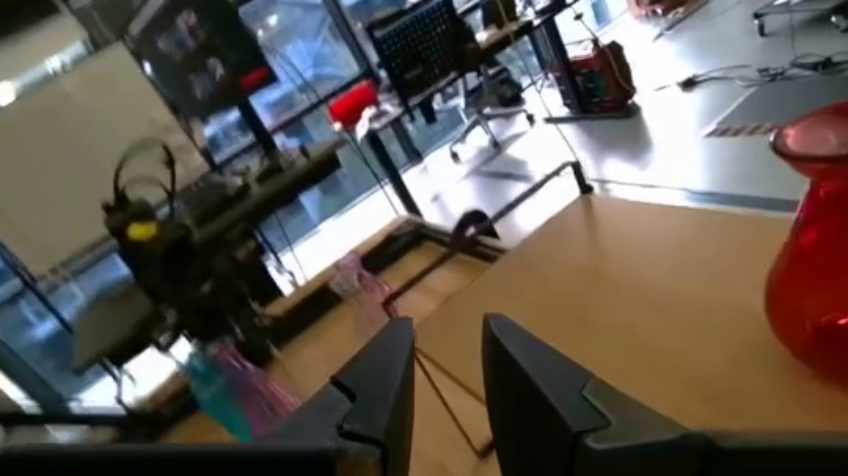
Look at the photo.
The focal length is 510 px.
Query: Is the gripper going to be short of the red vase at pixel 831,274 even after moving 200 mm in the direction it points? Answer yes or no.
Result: no
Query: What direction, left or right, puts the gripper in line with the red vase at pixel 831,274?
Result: right
